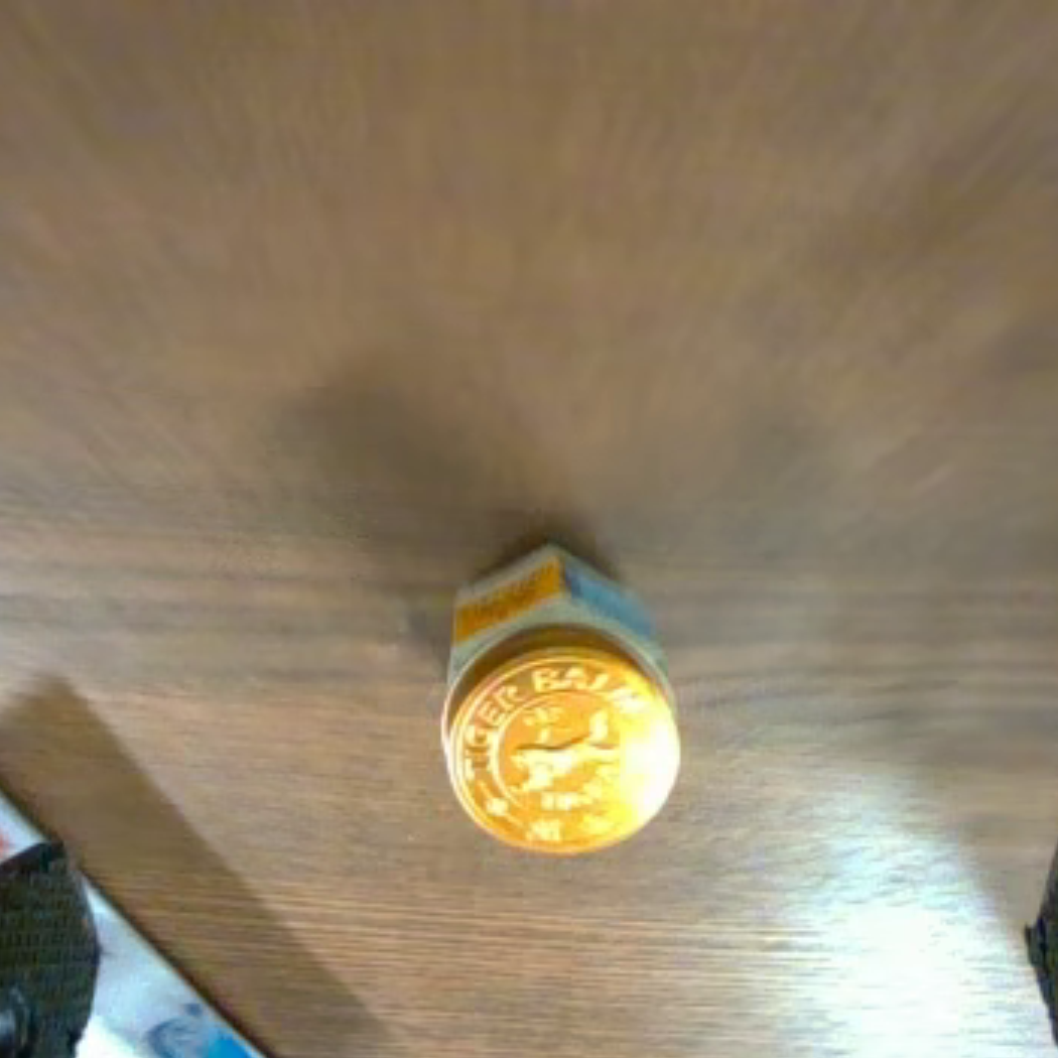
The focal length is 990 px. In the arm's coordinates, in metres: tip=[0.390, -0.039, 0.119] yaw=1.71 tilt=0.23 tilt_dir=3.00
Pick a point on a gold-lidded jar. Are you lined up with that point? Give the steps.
Gold-lidded jar: pixel (560, 726)
Spot straight below the gripper: (540, 635)
Error right in the picture ≈ 0.003 m
Error up in the picture ≈ -0.015 m
Picture right, in the arm's axes = (cos(yaw), sin(yaw)) = (cos(1.71), sin(1.71)) = (-0.139, 0.990)
Picture up, in the arm's axes = (-sin(yaw), cos(yaw)) = (-0.990, -0.139)
Move = error right · picture right + error up · picture up = 0.003 · (-0.139, 0.990) + (-0.015) · (-0.990, -0.139) = (0.014, 0.005) m
Target = tip + move = (0.390, -0.039) + (0.014, 0.005) = (0.404, -0.034) m
Length of the move = √(0.014² + 0.005²) = 0.015 m
Lined up (within 0.02 m)? 0.015 < 0.02, so yes
